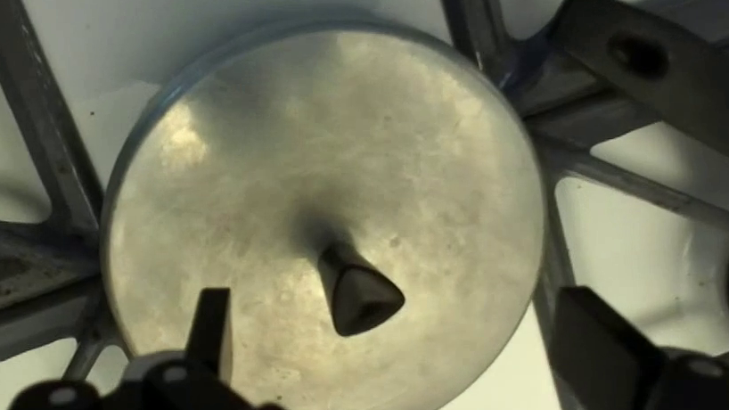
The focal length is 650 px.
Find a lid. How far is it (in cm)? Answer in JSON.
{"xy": [323, 188], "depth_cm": 20.9}
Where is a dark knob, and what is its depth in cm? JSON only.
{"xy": [366, 298], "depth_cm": 18.5}
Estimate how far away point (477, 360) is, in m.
0.242
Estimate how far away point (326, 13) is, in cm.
23.2
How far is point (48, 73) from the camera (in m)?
0.231
